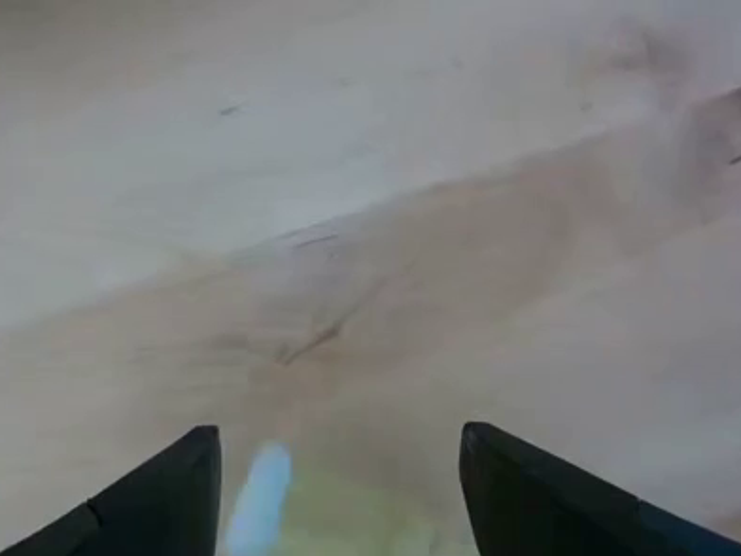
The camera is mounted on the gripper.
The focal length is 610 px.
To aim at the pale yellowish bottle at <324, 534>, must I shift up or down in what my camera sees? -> Down.
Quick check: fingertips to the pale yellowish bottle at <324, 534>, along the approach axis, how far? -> 0.040 meters.
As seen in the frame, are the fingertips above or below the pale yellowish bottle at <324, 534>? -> Above.
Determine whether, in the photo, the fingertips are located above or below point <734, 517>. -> Above.
